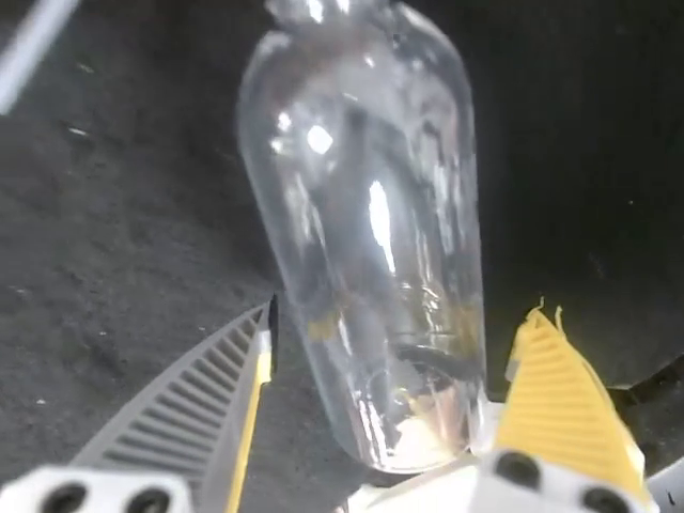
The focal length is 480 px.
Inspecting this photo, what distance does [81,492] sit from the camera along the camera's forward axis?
0.07 meters

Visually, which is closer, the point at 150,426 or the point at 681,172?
the point at 150,426

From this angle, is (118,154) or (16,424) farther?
(16,424)

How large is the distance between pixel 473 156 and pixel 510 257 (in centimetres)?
3.3

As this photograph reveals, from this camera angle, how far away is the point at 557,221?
135mm

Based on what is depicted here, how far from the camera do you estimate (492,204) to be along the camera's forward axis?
0.433ft

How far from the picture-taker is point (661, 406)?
168 mm

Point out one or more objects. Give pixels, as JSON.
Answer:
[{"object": "clear uncapped bottle", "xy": [363, 214]}]

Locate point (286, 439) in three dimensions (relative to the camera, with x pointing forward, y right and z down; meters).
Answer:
(0.171, -0.015, 0.066)

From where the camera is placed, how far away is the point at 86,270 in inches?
5.42

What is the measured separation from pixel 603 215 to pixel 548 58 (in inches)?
1.85

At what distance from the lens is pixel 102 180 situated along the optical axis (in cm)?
12.6

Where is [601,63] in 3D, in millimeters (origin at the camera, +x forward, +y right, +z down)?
(116, 65, -45)

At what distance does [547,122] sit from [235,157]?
7.9 cm

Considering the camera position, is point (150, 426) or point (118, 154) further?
point (118, 154)

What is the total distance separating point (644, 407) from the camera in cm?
16.8

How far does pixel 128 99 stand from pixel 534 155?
10.2 centimetres

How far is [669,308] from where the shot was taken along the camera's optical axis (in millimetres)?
150
